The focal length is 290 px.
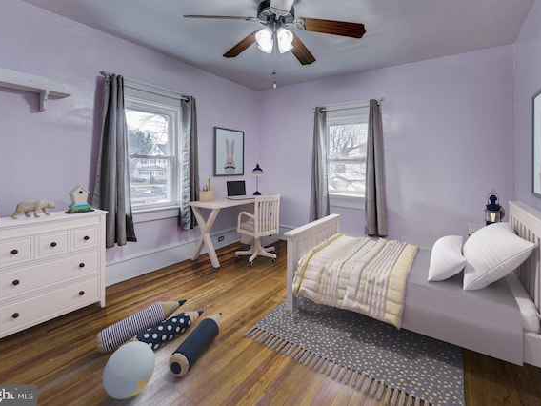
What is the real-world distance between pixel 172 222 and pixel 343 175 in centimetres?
245

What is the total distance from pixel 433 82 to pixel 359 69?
2.99 ft

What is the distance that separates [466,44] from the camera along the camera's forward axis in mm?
2947

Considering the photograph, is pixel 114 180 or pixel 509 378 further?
pixel 114 180

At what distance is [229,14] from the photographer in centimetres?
247

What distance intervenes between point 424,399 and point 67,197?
10.3ft

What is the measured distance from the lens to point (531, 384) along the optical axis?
1.57m

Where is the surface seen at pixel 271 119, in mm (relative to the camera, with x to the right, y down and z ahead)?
(28, -1376, 4739)

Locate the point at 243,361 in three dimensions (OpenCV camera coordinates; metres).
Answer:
(-0.17, 1.00, 1.80)

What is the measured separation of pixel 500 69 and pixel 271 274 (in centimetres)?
330

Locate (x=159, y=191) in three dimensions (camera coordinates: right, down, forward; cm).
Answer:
(-138, -15, 360)

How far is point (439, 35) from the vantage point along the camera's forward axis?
110 inches

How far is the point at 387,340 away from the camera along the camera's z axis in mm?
1995

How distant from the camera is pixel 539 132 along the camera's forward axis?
2061 mm

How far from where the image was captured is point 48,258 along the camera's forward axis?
2.20 metres

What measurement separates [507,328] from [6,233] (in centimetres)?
312

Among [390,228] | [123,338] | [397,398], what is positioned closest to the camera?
[397,398]

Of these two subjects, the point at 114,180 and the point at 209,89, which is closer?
the point at 114,180

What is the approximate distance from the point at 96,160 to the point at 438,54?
3.86 meters

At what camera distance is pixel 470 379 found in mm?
1631

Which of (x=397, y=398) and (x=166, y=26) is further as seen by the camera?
(x=166, y=26)

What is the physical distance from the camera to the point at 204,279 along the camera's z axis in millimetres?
3150

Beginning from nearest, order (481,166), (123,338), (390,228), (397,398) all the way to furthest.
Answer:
(397,398) → (123,338) → (481,166) → (390,228)
